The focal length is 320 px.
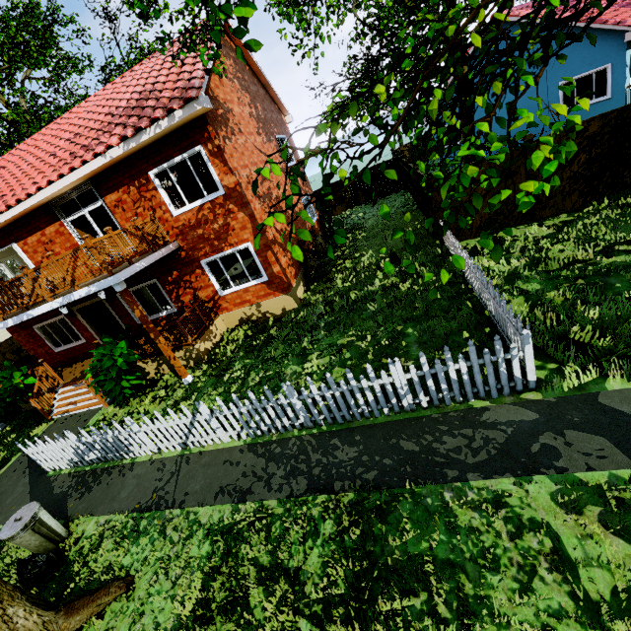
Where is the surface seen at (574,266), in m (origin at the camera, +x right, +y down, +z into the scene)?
(6.00, -1.13, 7.31)

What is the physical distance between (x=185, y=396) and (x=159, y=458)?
2085 millimetres

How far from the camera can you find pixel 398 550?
156 inches

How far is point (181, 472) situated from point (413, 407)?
4.97 metres

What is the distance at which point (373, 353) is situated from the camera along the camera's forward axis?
7449mm

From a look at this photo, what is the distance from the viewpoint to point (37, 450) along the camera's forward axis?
827cm

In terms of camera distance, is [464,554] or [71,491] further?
[71,491]

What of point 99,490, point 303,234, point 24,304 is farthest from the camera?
point 24,304

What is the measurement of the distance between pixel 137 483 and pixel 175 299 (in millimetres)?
6659

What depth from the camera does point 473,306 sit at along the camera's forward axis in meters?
7.51

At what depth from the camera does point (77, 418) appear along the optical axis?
1080 centimetres

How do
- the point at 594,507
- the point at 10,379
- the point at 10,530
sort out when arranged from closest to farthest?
the point at 594,507 → the point at 10,530 → the point at 10,379

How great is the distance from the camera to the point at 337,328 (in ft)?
29.3

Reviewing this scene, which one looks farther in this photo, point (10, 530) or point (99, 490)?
point (99, 490)

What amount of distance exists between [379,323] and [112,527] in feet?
23.7

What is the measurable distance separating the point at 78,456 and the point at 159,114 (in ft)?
29.9

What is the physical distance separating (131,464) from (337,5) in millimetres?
14139

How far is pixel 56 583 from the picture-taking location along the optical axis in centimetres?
550

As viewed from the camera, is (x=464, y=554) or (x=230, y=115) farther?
(x=230, y=115)

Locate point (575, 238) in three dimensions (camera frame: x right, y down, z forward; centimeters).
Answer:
(689, -205, 837)

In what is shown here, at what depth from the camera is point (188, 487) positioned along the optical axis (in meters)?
6.21

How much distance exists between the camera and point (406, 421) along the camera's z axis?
5.55m

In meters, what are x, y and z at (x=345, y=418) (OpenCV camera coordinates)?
(0.59, 2.01, 6.17)
